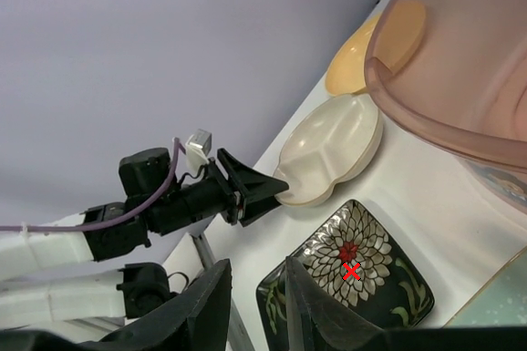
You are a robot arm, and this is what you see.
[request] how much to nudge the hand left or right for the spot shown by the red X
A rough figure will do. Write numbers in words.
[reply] Right: ten centimetres.
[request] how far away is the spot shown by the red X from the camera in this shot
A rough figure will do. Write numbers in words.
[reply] Forty-two centimetres.
